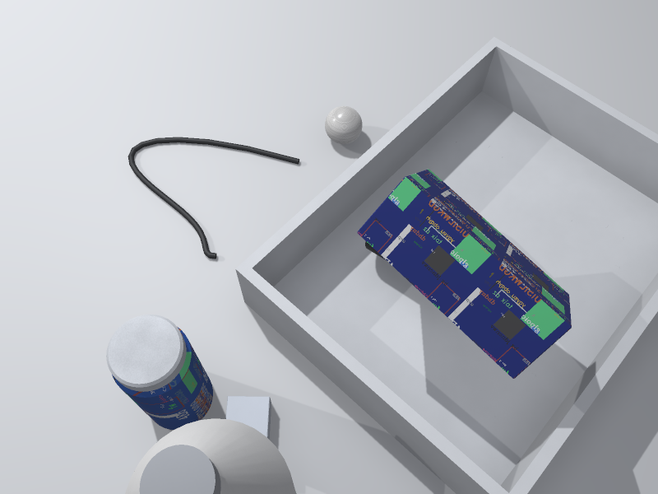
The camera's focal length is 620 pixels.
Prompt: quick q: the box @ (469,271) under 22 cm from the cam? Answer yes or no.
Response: no

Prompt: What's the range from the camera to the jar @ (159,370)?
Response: 44.9 cm

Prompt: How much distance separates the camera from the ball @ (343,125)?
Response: 68.4 cm

